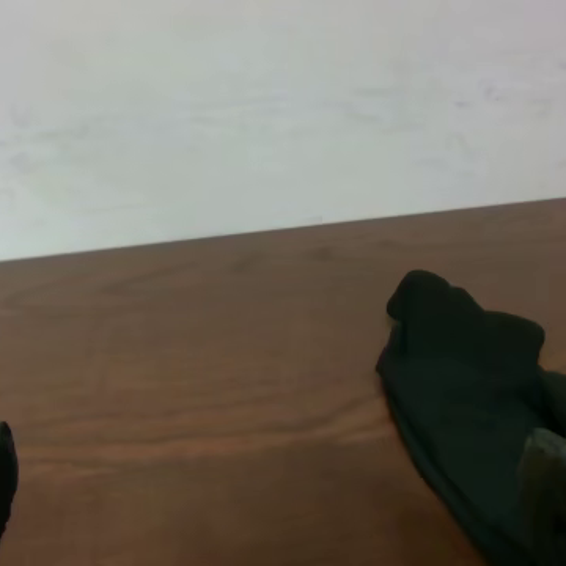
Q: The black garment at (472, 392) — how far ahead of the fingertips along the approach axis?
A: 18 cm more.
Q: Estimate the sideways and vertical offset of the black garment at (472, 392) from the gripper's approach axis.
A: The sideways and vertical offset from the gripper's axis to the black garment at (472, 392) is 12 cm right and 12 cm down.
